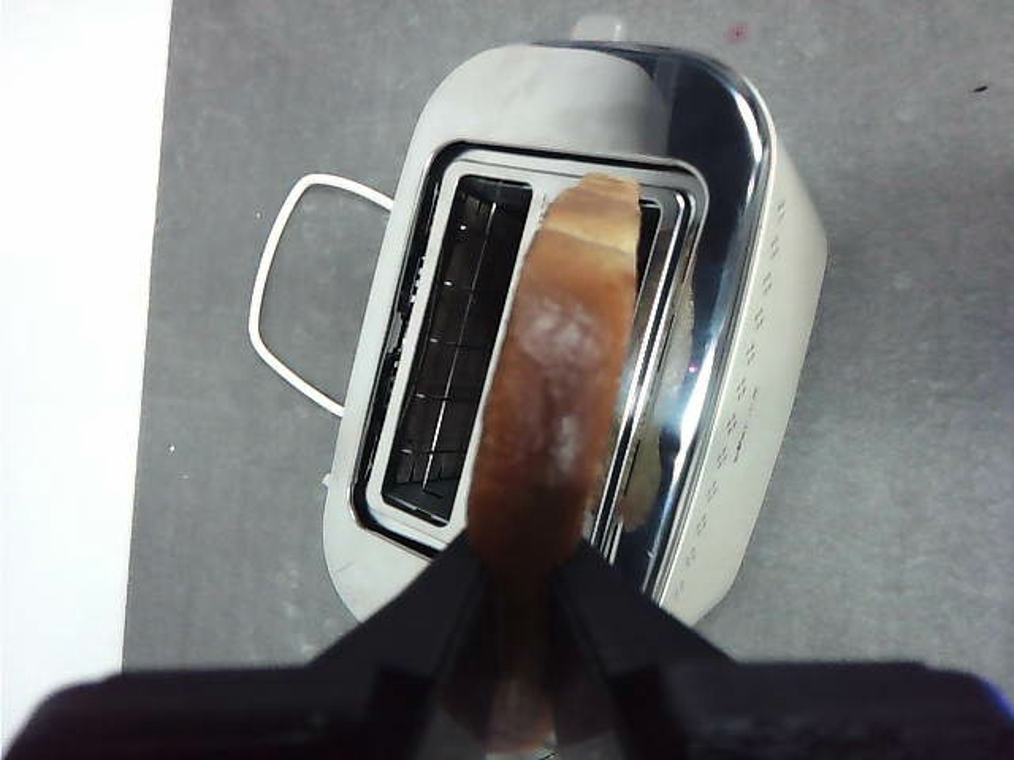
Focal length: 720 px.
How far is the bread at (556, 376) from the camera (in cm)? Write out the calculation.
Real span ≈ 1.6 cm
Endpoints: (498, 364), (616, 389)
Span in pixels = √((616 - 498)² + (389 - 364)²) = 121 px
Distance = focal length · real span / span in pixels = 720 · 1.6 / 121 = 9.5 cm
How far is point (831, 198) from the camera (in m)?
0.39
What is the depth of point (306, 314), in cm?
58.0
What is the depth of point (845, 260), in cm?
38.9
